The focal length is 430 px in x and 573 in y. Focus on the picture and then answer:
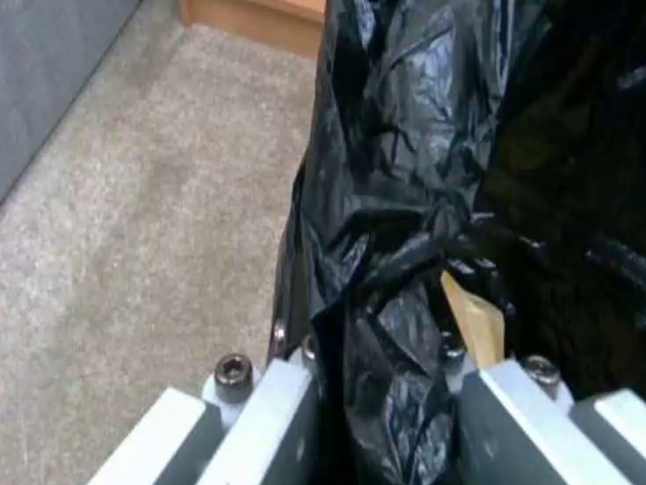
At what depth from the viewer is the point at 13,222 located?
0.46 meters

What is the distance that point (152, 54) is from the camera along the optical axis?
1.954 feet

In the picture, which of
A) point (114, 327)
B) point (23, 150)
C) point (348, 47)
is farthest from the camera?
point (23, 150)

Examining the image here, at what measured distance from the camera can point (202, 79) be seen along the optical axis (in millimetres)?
580

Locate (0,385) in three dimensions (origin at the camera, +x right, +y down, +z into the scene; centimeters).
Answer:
(-29.2, 9.7, 37.9)

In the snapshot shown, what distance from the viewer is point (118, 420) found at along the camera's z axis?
374 mm

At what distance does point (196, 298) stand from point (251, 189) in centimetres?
12.2

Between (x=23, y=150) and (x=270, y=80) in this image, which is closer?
(x=23, y=150)

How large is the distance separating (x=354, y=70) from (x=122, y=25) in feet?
1.98

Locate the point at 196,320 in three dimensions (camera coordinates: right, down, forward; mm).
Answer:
(-126, 58, 423)

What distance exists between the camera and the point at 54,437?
36.3 cm

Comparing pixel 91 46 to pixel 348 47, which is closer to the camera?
pixel 348 47

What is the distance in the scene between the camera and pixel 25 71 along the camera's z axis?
456 mm

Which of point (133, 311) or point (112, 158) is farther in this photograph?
point (112, 158)

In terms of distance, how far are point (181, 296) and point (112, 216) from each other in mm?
115

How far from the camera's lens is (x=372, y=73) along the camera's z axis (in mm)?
112

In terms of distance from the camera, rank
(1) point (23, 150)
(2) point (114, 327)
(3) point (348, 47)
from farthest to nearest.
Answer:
(1) point (23, 150)
(2) point (114, 327)
(3) point (348, 47)

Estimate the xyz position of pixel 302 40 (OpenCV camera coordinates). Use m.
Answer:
(-0.028, -0.211, 0.598)

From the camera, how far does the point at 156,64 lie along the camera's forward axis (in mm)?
587

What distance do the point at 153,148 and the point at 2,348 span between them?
0.23 m

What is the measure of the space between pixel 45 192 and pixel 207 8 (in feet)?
0.96

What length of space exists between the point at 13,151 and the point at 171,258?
19.9 cm

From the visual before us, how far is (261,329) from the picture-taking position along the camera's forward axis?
1.395 feet
